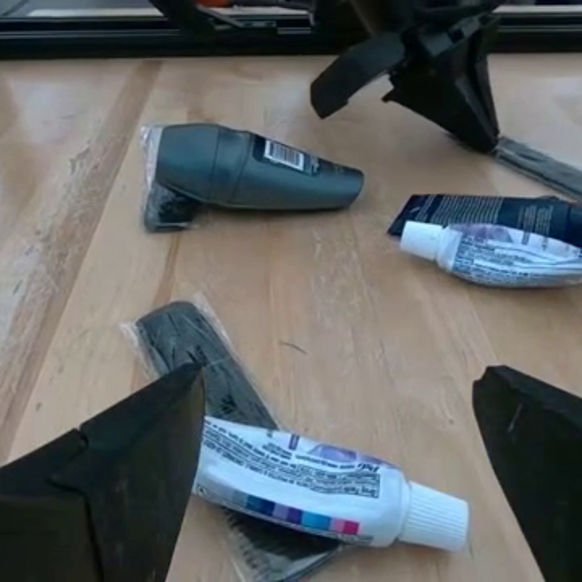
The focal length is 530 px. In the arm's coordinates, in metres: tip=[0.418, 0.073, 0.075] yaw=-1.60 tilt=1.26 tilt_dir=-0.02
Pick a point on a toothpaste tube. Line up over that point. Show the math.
Toothpaste tube: pixel (317, 480)
Where the gripper would land: (334, 530)
Offset right in the picture: about -0.004 m
Offset up in the picture: about 0.014 m
Picture right, in the arm's axes = (cos(yaw), sin(yaw)) = (cos(-1.60), sin(-1.60)) = (-0.029, -1.000)
Picture up, in the arm's axes = (-sin(yaw), cos(yaw)) = (1.000, -0.029)
Move = offset right * picture right + offset up * picture up = -0.004 * (-0.029, -1.000) + 0.014 * (1.000, -0.029) = (0.014, 0.004) m
Target = tip + move = (0.418, 0.073) + (0.014, 0.004) = (0.432, 0.077) m
Distance to move = sqrt(0.014^2 + 0.004^2) = 0.015 m
Lined up to begin with (within 0.02 m)? 0.015 < 0.02, so yes
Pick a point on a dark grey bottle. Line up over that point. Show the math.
Dark grey bottle: pixel (244, 170)
Where the gripper would land: (334, 530)
Offset right in the picture: about -0.035 m
Offset up in the picture: about 0.179 m
Picture right, in the arm's axes = (cos(yaw), sin(yaw)) = (cos(-1.60), sin(-1.60)) = (-0.029, -1.000)
Picture up, in the arm's axes = (-sin(yaw), cos(yaw)) = (1.000, -0.029)
Move = offset right * picture right + offset up * picture up = -0.035 * (-0.029, -1.000) + 0.179 * (1.000, -0.029) = (0.180, 0.030) m
Target = tip + move = (0.418, 0.073) + (0.180, 0.030) = (0.598, 0.103) m
Distance to move = sqrt(0.180^2 + 0.030^2) = 0.182 m
Lined up to begin with (within 0.02 m)? 0.182 >= 0.02, so no
